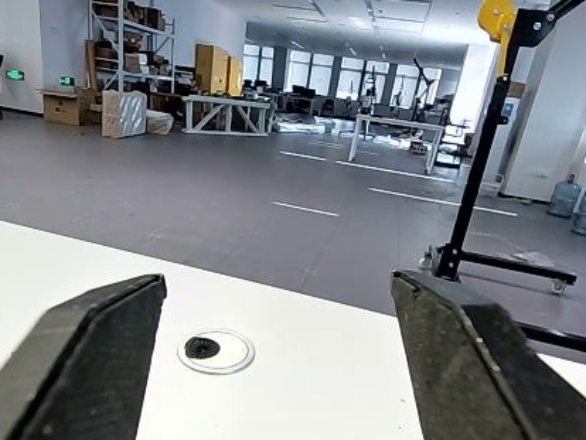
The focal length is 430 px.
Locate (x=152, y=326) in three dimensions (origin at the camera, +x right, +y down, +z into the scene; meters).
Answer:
(-0.031, 0.023, 0.091)

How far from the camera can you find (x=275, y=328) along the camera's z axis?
1.201ft

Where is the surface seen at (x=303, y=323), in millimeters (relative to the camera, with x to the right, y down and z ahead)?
(10, 94, 384)

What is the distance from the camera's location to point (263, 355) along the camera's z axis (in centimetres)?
32.6

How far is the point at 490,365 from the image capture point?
0.06 metres

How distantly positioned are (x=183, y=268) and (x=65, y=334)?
0.40 meters

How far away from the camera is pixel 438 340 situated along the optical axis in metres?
0.08

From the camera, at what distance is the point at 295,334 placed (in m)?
0.36

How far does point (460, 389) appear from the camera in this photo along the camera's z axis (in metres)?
0.07

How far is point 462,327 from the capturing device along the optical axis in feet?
0.23

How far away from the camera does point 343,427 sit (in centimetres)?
26.5

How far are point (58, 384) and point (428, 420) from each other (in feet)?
0.21

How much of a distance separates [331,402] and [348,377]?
3.6cm

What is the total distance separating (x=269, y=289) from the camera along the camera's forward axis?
1.435 ft

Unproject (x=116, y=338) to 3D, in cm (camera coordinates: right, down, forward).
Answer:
(-3.1, 2.1, 7.3)
